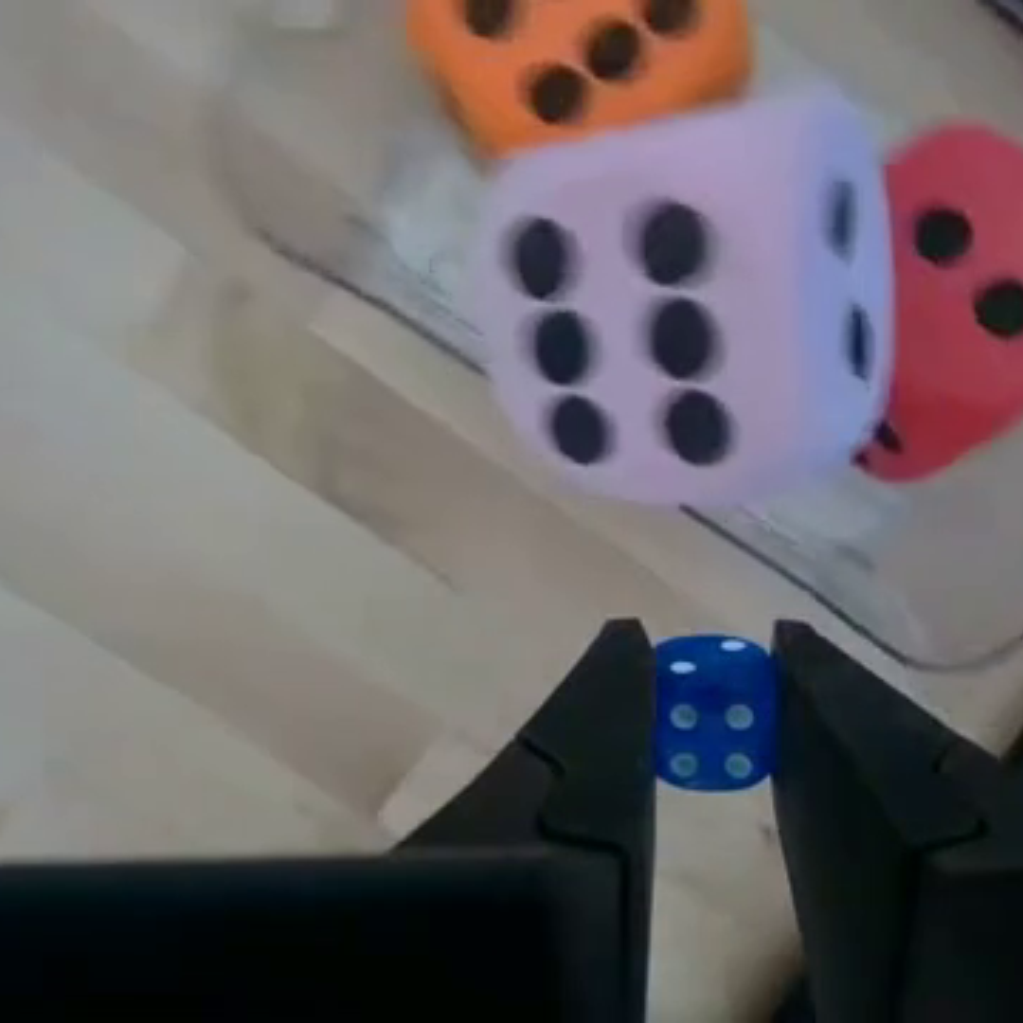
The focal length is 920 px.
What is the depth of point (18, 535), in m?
0.335
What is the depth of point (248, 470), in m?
0.338
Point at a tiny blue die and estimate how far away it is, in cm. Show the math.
Location: (714, 708)
Opposite edges: (716, 637), (716, 791)
Size in the image = 791 − 637 = 154 px
Physical size ≈ 1.6 cm
Depth = focal length × physical size ÷ size in the image = 920 × 1.6 ÷ 154 = 9.6 cm
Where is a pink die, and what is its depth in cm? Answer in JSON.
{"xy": [677, 299], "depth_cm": 20.7}
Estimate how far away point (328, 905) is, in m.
0.034
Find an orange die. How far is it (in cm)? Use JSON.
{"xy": [572, 58], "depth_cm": 24.6}
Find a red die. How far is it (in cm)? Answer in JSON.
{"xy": [996, 285], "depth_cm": 27.0}
